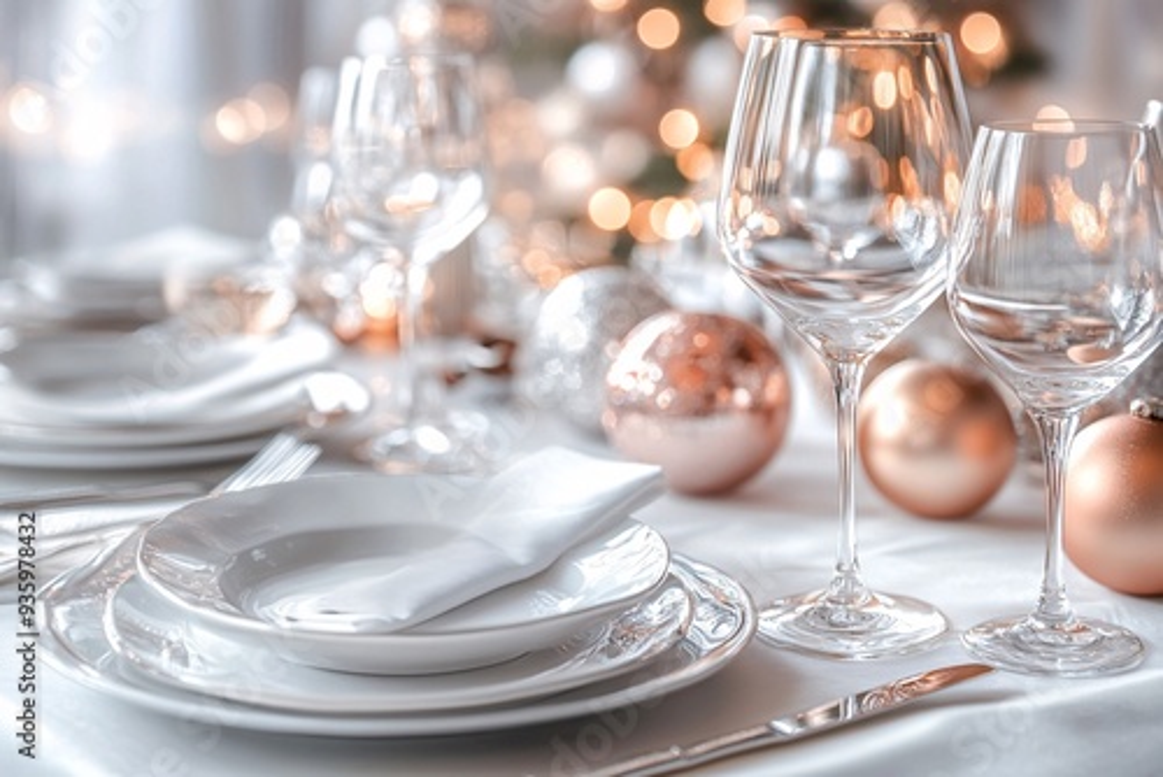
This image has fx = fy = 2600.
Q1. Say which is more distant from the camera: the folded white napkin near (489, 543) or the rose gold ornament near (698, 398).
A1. The rose gold ornament

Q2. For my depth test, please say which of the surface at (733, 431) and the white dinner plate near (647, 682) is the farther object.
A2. The surface at (733, 431)

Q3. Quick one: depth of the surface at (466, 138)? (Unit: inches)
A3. About 50.6 inches

